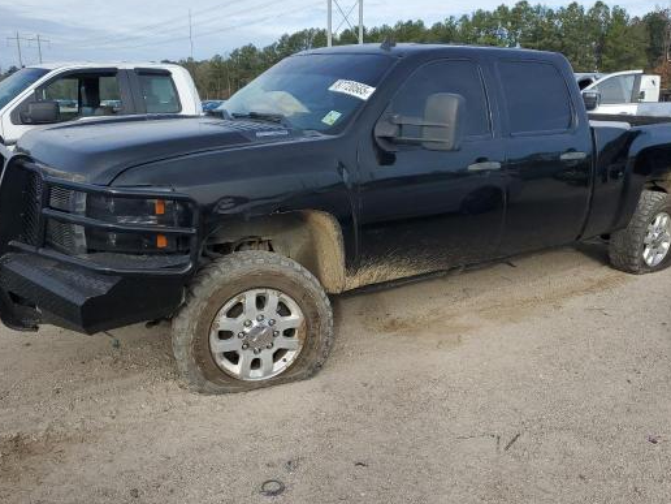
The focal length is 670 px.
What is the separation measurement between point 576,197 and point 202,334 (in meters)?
3.09

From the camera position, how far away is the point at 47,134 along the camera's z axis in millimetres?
3917

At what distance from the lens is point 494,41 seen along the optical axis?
42256 mm

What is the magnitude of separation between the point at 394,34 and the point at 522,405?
5977 cm

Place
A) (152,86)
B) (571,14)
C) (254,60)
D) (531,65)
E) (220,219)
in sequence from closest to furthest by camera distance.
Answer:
(220,219) < (531,65) < (152,86) < (571,14) < (254,60)

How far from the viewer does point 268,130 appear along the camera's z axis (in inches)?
153

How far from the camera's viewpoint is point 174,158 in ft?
10.9

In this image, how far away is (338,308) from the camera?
511cm

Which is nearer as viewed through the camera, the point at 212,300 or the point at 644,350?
the point at 212,300

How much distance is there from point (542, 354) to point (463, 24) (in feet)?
186

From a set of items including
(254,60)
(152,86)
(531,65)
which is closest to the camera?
(531,65)

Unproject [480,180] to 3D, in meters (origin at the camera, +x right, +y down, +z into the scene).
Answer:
(0.95, -0.47, 4.38)

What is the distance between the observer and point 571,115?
16.6 feet

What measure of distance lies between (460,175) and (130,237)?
2.10 meters

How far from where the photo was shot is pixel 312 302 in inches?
148

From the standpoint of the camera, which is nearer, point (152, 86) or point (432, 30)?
point (152, 86)

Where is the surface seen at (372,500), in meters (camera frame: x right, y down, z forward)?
(0.15, 1.03, 2.81)

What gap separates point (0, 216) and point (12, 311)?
505 millimetres

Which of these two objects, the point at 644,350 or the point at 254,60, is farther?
the point at 254,60

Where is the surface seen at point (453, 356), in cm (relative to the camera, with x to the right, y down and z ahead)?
(75, 66, 425)

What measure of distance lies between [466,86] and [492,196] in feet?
2.47

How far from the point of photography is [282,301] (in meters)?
3.70

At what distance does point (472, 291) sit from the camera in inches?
217
